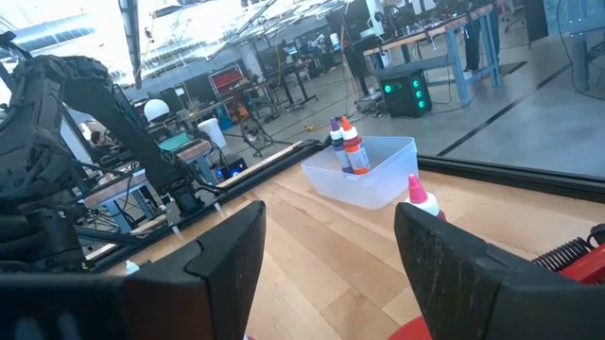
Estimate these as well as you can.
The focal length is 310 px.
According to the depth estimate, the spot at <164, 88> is 435 cm from the camera.
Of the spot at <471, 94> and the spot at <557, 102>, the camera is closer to the spot at <557, 102>.
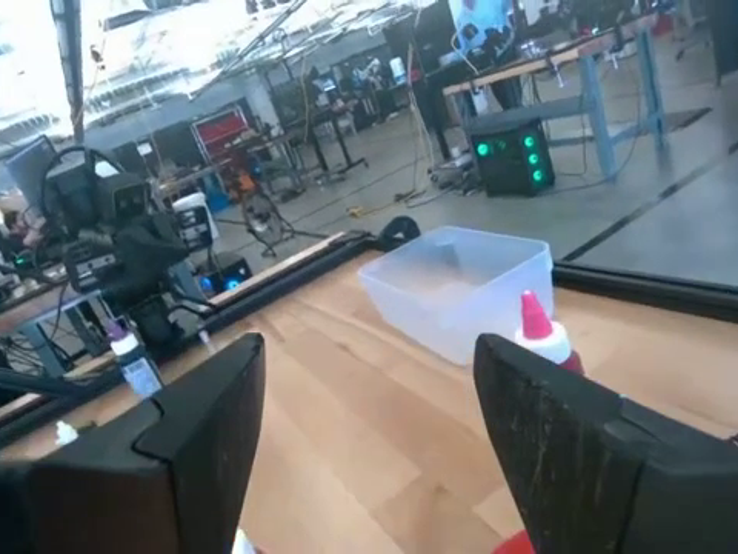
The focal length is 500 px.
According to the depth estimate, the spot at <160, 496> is 5 cm from the camera.
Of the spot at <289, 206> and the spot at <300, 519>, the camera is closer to the spot at <300, 519>.
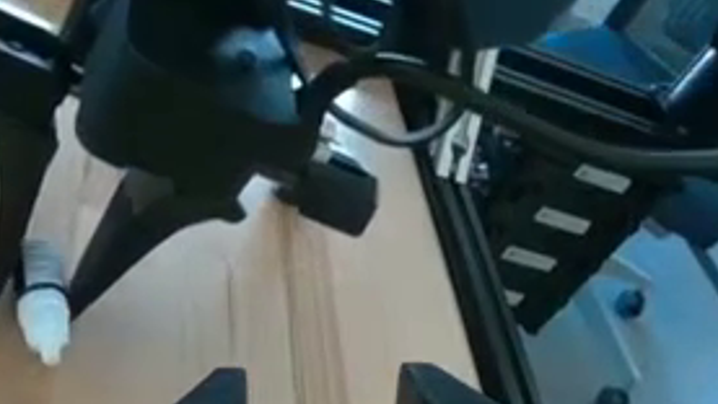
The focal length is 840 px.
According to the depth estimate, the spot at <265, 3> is 25 cm from the camera.
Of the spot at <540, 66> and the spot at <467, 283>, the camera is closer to the spot at <467, 283>.
